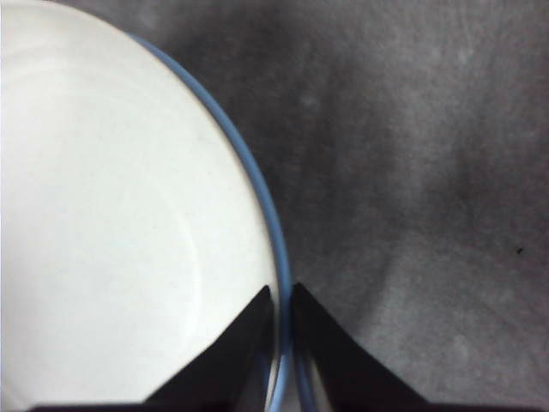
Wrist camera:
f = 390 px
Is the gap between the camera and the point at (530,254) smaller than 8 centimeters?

no

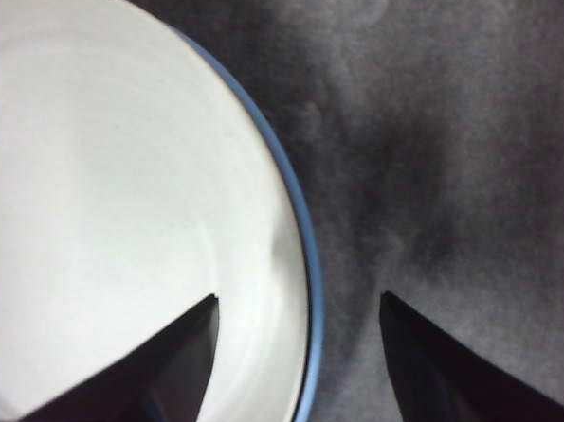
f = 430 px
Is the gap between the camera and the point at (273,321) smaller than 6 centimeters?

no

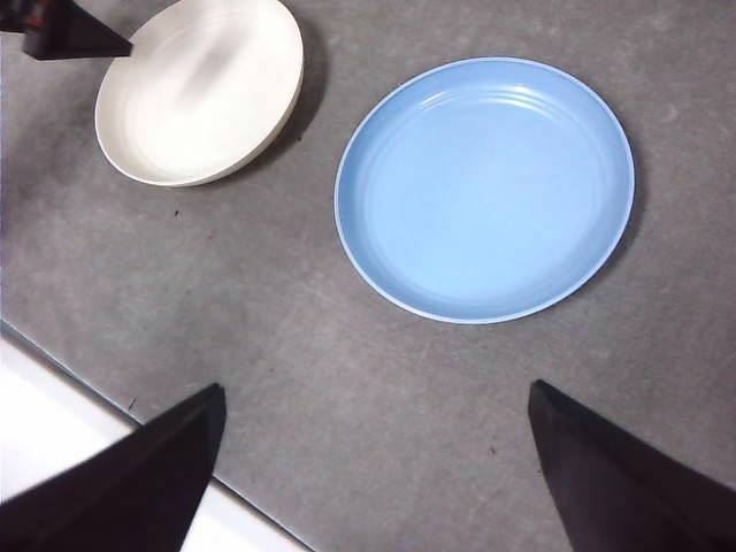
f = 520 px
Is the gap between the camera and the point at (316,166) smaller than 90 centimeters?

yes

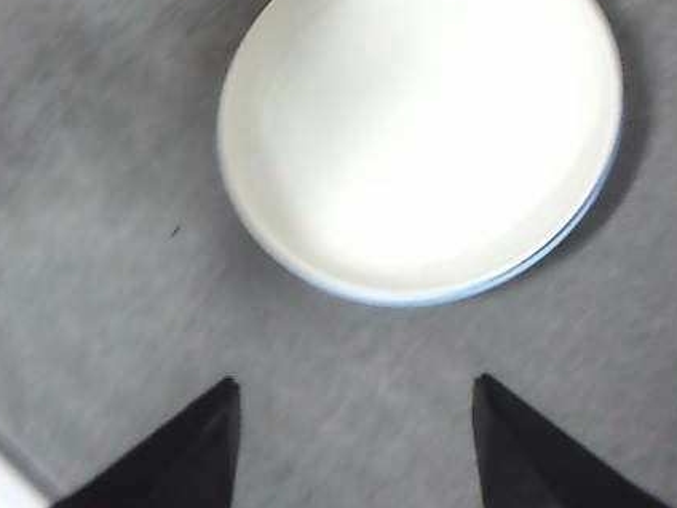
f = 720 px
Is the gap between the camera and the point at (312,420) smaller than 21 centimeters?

no

